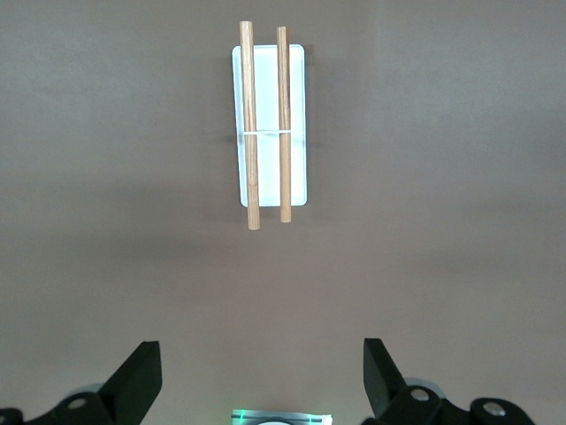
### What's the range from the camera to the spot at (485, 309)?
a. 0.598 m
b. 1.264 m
a

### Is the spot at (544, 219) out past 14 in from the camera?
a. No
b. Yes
b

